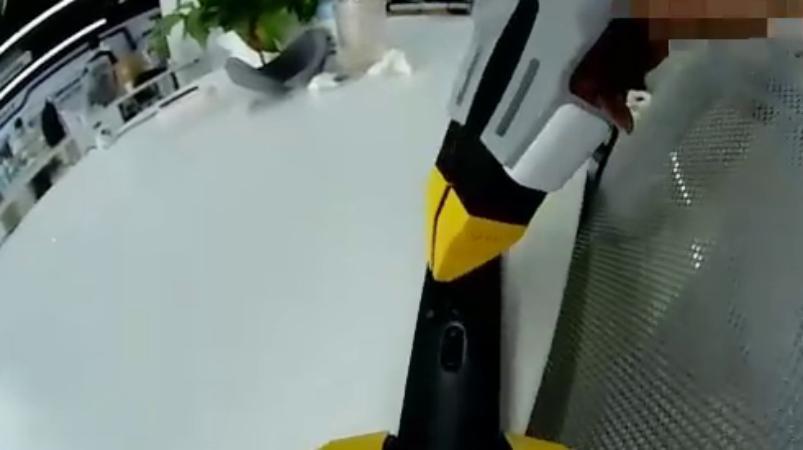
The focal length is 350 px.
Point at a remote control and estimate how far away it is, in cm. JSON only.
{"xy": [448, 367], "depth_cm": 13.5}
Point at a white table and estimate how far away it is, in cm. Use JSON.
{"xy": [204, 298], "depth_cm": 17.7}
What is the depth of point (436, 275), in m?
0.149
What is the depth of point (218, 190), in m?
0.262
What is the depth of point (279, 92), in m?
0.456
